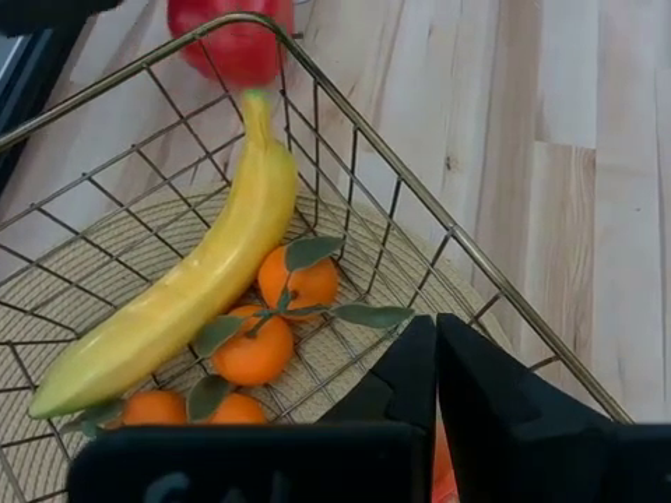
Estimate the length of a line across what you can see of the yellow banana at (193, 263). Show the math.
Physical size ~ 16.0 cm
Opposite edges: (94, 404), (279, 143)
Apparent size = sqrt((279 - 94)**2 + (404 - 143)**2) = 320 px
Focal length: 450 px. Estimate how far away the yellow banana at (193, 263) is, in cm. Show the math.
Distance = focal length * physical size / apparent size = 450 * 16.0 / 320 = 22.5 cm
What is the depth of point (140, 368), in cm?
22.6
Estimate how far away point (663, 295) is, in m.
0.285
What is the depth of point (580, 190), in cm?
30.9
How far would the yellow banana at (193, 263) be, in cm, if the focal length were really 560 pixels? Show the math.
Distance = focal length * physical size / apparent size = 560 * 16.0 / 320 = 28.0 cm
